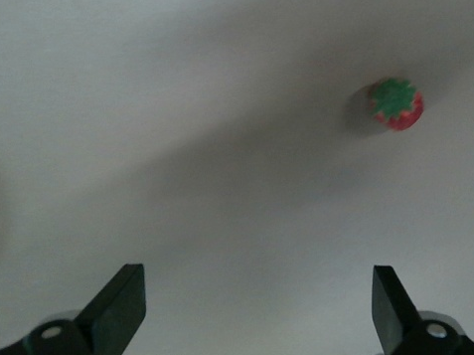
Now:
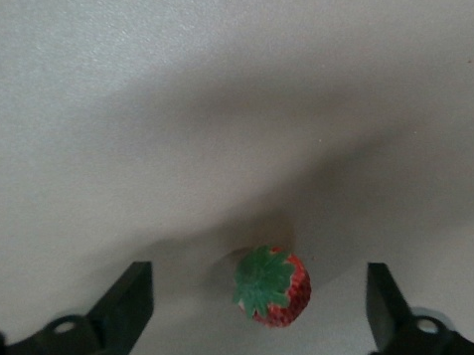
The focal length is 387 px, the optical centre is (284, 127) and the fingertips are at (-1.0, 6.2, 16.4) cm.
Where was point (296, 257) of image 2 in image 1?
[414, 84]
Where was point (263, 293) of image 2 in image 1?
[397, 104]
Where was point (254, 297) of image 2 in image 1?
[391, 106]
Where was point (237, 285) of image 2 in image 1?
[377, 102]
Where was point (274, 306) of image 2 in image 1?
[405, 112]
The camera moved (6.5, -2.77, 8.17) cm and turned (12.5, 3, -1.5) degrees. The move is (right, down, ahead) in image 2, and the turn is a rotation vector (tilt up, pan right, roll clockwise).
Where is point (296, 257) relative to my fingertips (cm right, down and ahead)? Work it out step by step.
Same point in image 1: (414, 84)
Lens distortion: small
Without the rotation = (414, 84) rotated by (-12.5, -3, 1.5) degrees = (392, 172)
Parallax in x = 392 - 296 = 96 px
Pixels from centre = 392 - 284 = 108 px
Depth = (focal length × move right - pixels from centre × move ahead) / parallax = (387 × 6.5 - 108 × 8.17) / 96 = (2515.5 - 882.36) / 96 = 1633.14 / 96 = 17.0 cm
Right of the camera = (x - centre x) × depth / focal length = (296 - 284) × 17.0 / 387 = 0.5 cm
Down from the camera = (y - centre y) × depth / focal length = (257 - 127) × 17.0 / 387 = 5.7 cm
Offset = (right, down, depth) - fingertips = (0.5, 5.7, 17.0) - (-1.0, 6.2, 16.4) = (1.5, -0.5, 0.6) cm
Between the fingers? maybe
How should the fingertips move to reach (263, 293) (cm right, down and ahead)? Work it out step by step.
Same point in image 1: (397, 104)
Lens distortion: small
Without the rotation = (397, 104) rotated by (-12.5, -3, 1.5) degrees = (376, 191)
Parallax in x = 376 - 263 = 113 px
Pixels from centre = 376 - 284 = 92 px
Depth = (focal length × move right - pixels from centre × move ahead) / parallax = (387 × 6.5 - 92 × 8.17) / 113 = (2515.5 - 751.64) / 113 = 1763.86 / 113 = 15.6 cm
Right of the camera = (x - centre x) × depth / focal length = (263 - 284) × 15.6 / 387 = -0.8 cm
Down from the camera = (y - centre y) × depth / focal length = (293 - 127) × 15.6 / 387 = 6.7 cm
Offset = (right, down, depth) - fingertips = (-0.8, 6.7, 15.6) - (-1.0, 6.2, 16.4) = (0.2, 0.5, -0.8) cm
Between the fingers? yes
